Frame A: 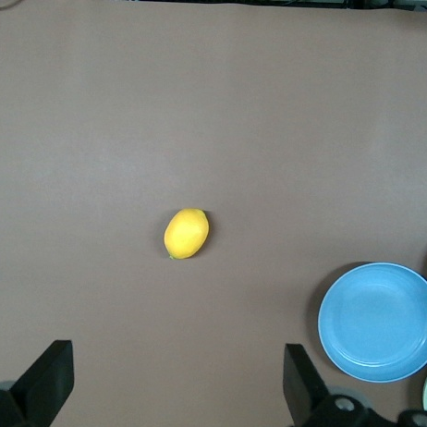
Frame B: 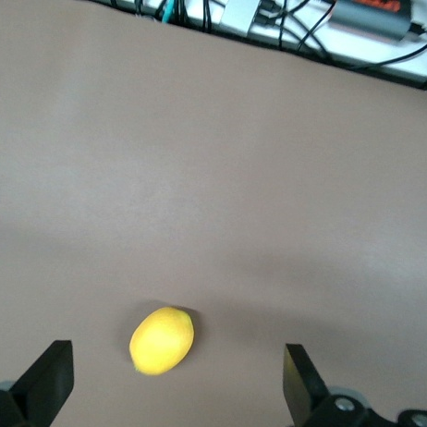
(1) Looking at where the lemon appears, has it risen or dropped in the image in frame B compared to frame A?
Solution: Dropped.
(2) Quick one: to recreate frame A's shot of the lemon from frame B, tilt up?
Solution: No.
